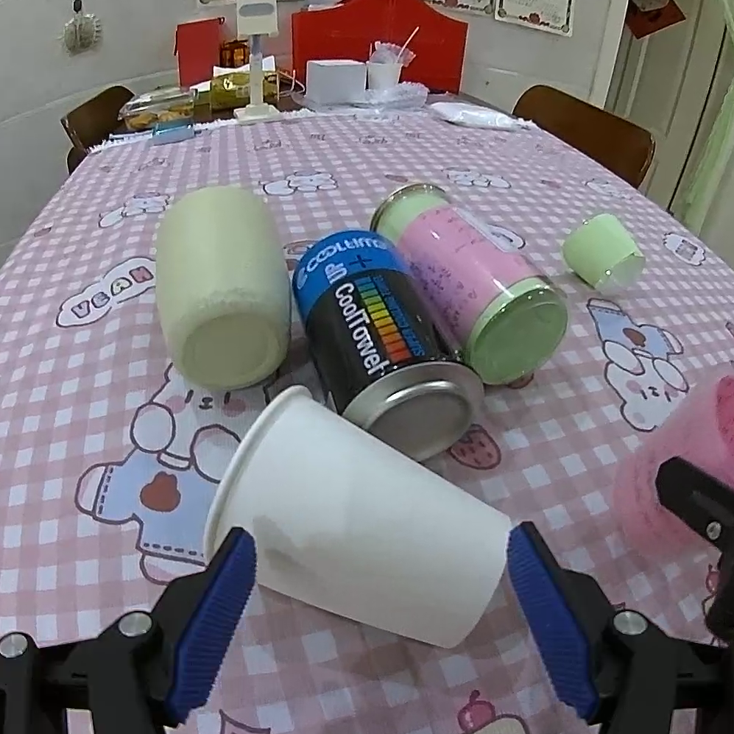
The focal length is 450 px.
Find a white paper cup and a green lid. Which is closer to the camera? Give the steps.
White paper cup: at (365, 536), depth ≈ 12.8 cm
Green lid: at (520, 330), depth ≈ 22.1 cm
Comparison: 12.8 < 22.1
Closer: white paper cup
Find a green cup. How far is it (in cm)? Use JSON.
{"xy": [602, 254], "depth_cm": 30.0}
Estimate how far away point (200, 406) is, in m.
0.226
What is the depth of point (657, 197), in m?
1.828
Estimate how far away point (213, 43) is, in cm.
71.9
